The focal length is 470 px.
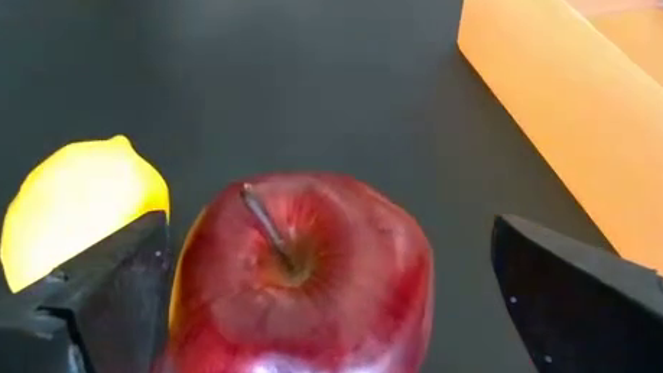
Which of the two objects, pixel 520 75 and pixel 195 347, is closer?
pixel 195 347

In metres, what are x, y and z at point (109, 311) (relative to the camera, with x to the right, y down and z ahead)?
(-0.034, 0.019, 0.070)

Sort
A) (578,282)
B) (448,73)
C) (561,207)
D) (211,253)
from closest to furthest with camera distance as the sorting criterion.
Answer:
(578,282), (211,253), (561,207), (448,73)

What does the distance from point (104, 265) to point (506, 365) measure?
0.14 meters

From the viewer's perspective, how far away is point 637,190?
17.4 cm

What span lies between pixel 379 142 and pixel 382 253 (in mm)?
126

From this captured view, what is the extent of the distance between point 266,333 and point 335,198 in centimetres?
3.6

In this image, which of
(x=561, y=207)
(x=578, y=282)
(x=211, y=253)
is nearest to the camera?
(x=578, y=282)

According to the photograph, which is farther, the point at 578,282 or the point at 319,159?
the point at 319,159

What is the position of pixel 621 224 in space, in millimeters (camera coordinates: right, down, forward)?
(111, 14, 188)

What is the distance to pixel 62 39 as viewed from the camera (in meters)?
0.25

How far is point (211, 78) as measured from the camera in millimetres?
239

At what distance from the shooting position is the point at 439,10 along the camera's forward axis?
300 mm

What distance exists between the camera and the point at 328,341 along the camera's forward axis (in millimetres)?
88

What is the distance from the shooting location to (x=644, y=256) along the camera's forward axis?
0.18 meters

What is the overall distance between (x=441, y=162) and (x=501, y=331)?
78 millimetres

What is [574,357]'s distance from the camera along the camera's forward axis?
0.08m

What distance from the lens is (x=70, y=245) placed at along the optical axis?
133 mm

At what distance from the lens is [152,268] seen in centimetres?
8.9

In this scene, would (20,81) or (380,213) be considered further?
(20,81)

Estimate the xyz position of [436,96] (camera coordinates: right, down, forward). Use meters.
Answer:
(0.054, -0.047, 0.247)

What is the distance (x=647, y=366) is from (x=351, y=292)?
47 mm

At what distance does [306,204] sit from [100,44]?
20.7cm
